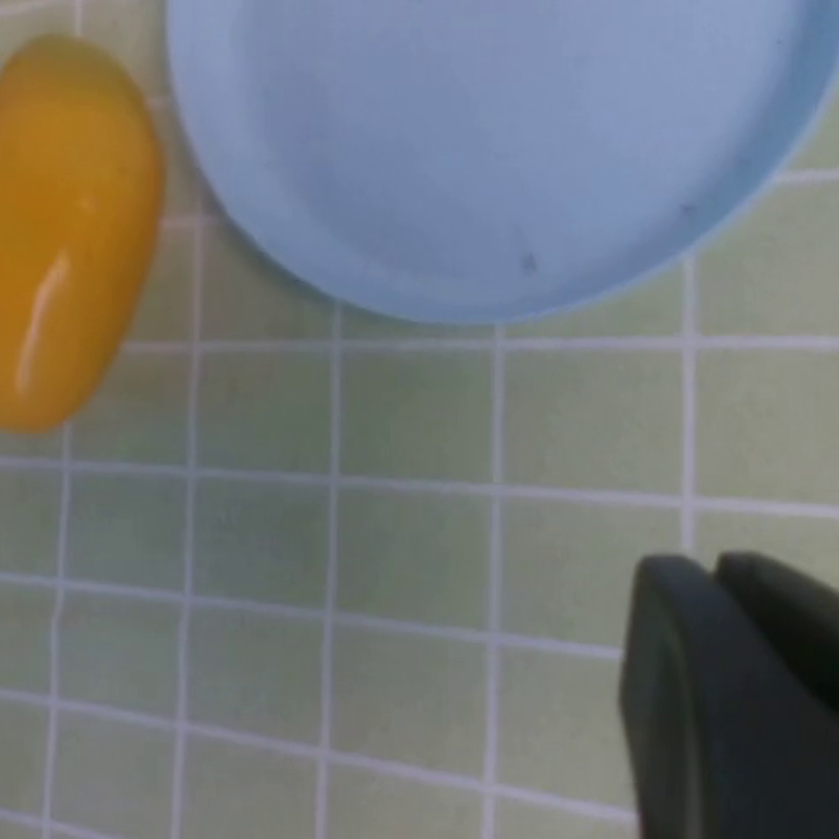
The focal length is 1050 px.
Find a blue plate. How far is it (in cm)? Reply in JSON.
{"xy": [453, 161], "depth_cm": 29.1}
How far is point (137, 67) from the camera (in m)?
0.33
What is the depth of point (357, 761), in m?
0.30
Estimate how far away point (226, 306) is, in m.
0.32
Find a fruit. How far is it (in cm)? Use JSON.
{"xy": [41, 236], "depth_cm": 29.9}
